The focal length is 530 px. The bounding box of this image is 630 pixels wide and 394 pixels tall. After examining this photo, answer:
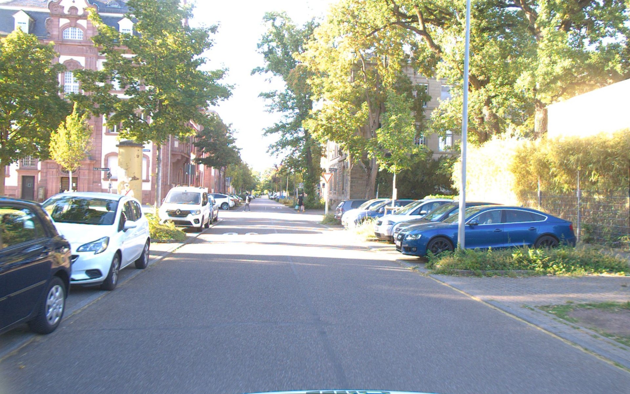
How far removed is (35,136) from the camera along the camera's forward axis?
32956mm

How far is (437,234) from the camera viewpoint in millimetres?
13286

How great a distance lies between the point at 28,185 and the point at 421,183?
3989 centimetres

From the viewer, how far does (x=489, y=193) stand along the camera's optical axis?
2456cm

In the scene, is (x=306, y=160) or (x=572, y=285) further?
(x=306, y=160)

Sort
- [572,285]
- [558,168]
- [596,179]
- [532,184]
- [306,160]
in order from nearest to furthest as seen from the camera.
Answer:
[572,285]
[596,179]
[558,168]
[532,184]
[306,160]

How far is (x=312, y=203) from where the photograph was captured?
200 ft

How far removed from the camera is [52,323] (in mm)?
5837

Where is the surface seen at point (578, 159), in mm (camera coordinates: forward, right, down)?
(16909, 8252, -1045)

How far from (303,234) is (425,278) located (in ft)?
38.2

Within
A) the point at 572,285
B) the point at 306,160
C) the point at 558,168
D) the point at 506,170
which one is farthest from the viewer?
the point at 306,160

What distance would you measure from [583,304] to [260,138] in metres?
56.2

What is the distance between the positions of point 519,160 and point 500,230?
349 inches

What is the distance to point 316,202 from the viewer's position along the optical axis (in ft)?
199

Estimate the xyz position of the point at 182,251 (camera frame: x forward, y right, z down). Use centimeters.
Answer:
(1482, -385, 153)

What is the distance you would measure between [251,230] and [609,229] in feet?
46.3

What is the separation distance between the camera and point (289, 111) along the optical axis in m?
59.5

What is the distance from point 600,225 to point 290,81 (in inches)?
1500

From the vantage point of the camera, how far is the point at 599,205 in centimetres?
1703

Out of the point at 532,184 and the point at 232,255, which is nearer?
the point at 232,255

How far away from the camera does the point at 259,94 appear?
6379cm

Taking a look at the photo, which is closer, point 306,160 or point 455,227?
point 455,227

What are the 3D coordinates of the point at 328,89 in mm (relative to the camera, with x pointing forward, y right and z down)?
(31938, 483, -6009)
